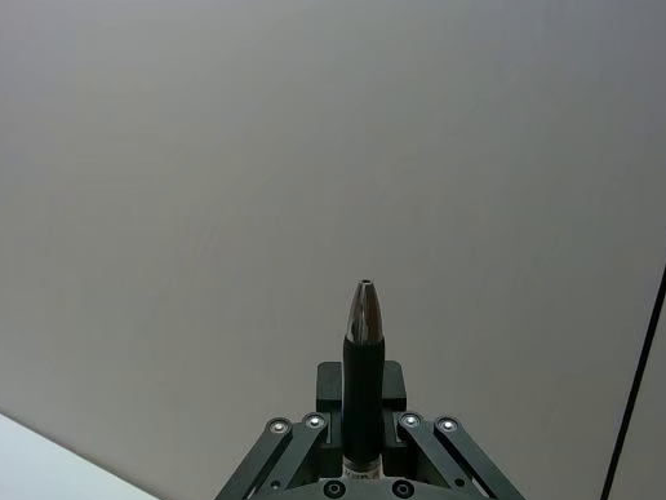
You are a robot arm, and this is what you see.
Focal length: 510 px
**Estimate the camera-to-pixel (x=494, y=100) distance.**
338mm

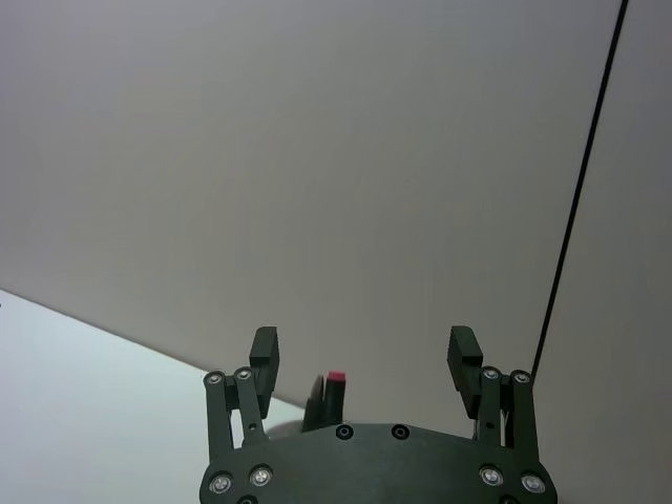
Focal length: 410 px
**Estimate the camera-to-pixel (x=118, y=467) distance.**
363mm

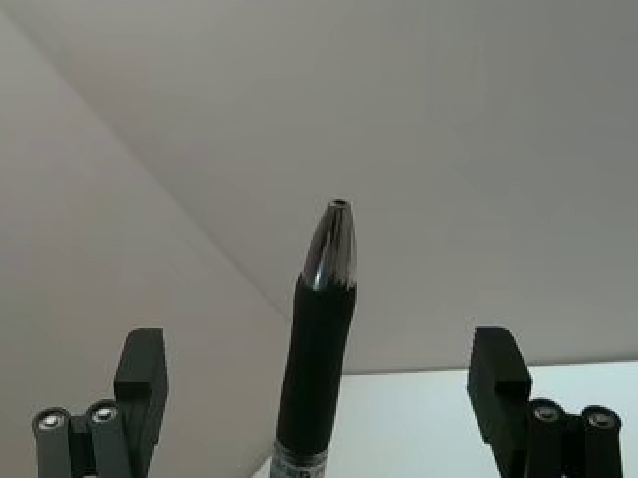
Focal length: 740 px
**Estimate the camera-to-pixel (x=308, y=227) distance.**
732mm

